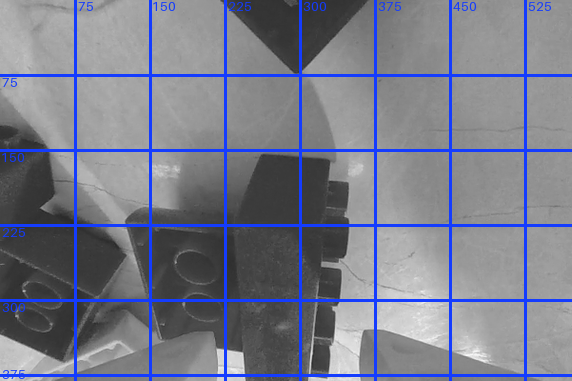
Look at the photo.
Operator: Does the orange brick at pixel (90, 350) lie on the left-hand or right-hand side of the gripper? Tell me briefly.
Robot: Confirmed: left.
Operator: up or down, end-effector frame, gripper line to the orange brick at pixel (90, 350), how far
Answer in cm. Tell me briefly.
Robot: Should be 3.0 cm down.
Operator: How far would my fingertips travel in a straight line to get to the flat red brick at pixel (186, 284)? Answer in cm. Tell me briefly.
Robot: About 3.6 cm straight-line.
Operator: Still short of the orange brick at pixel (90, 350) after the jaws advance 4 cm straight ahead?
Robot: nope
